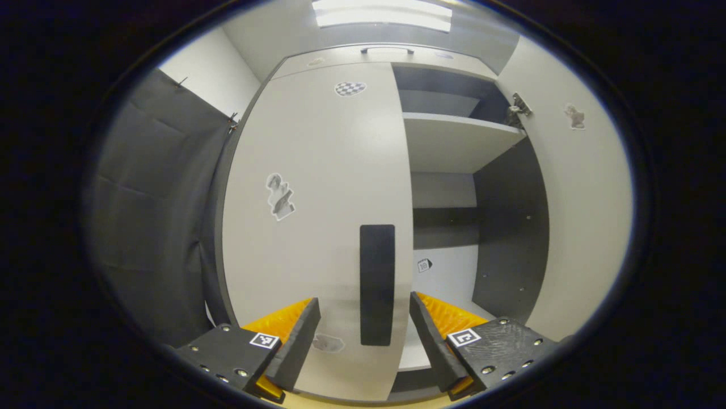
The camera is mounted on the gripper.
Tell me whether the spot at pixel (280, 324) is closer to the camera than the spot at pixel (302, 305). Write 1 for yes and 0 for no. 1
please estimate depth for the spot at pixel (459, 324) 7.5cm
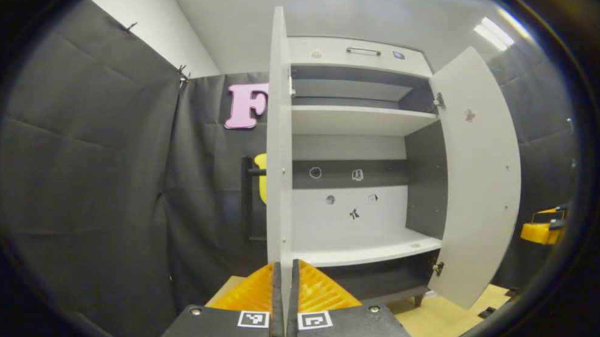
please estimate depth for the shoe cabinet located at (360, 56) 48.8cm
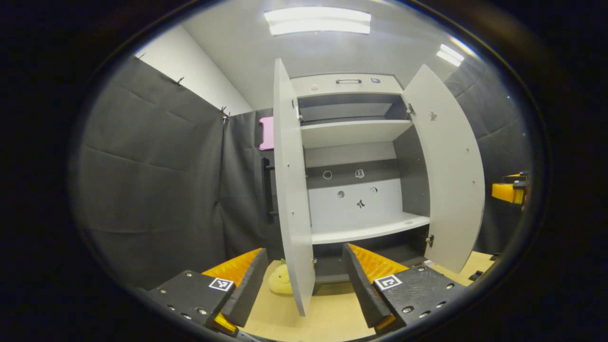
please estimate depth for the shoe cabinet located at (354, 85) 52.3cm
